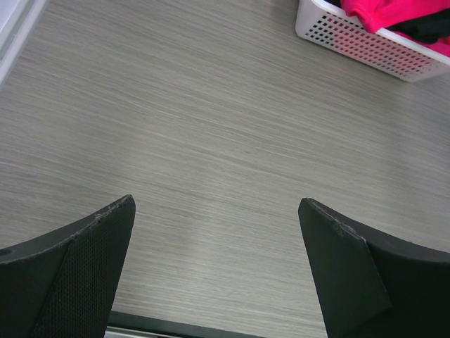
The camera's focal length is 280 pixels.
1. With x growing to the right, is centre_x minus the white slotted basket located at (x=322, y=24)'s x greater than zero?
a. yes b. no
b. no
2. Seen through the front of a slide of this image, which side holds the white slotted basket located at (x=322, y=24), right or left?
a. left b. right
b. right
